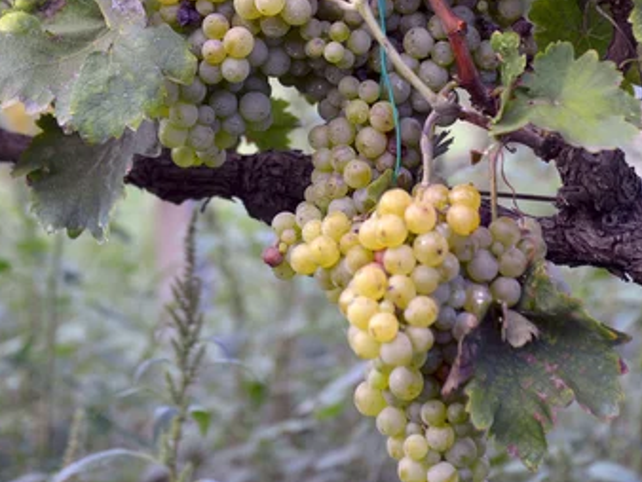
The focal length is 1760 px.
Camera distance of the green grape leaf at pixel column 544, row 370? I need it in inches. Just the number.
28.7
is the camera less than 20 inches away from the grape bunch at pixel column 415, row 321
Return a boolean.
False
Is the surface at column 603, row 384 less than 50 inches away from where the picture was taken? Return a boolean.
True
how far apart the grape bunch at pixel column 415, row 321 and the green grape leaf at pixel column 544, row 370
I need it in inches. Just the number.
2.6
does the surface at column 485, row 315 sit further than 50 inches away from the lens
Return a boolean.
False
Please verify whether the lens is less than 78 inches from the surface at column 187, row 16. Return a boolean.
True
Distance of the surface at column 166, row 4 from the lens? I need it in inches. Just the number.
31.8
